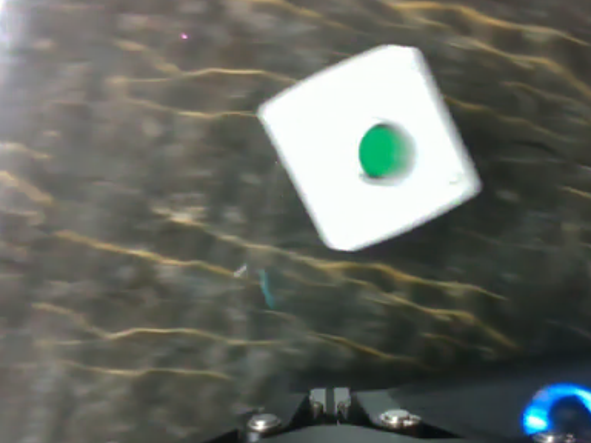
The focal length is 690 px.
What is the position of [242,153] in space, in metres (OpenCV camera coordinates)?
(-0.028, -0.037, 0.374)

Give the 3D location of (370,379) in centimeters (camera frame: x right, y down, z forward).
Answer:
(4.2, 8.9, 39.0)

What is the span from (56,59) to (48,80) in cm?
1.2

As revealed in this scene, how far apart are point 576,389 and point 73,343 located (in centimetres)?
26.1

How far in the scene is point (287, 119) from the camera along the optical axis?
30.1 centimetres

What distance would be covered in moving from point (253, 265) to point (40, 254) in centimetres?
11.1

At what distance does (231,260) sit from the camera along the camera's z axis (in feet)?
1.25

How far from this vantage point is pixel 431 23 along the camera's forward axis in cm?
36.7

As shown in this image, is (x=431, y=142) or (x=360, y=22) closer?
(x=431, y=142)

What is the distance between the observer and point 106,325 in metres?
0.38

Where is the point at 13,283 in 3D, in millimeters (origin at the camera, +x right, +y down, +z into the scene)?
(-149, 33, 381)

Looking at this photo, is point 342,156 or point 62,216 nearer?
point 342,156

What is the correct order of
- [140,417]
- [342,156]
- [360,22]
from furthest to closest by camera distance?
[140,417] > [360,22] > [342,156]

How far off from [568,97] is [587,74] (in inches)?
0.63

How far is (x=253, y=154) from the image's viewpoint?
0.37 m

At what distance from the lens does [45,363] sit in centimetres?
38.6

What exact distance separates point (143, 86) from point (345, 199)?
0.442 feet

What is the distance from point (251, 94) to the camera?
0.37 m

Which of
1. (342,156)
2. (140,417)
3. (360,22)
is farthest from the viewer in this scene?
(140,417)

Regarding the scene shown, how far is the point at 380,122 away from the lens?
0.982 ft

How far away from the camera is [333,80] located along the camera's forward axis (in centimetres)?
29.9

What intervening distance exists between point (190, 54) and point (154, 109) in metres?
0.04

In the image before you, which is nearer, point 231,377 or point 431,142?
point 431,142
